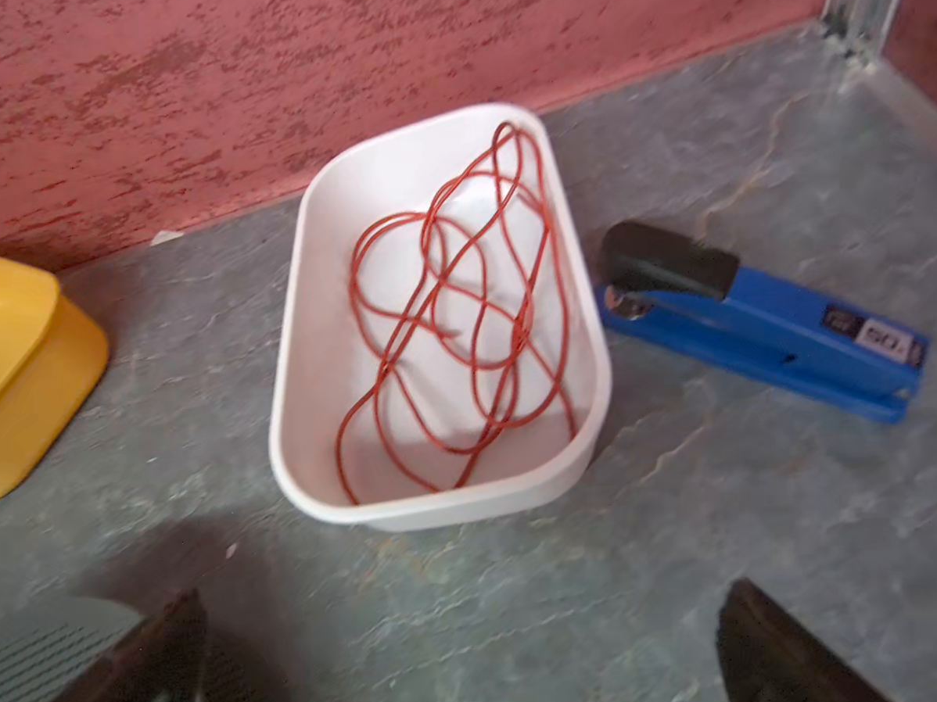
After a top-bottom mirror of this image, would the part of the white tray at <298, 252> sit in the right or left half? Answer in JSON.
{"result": "left"}
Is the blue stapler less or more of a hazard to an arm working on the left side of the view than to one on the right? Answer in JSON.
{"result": "less"}
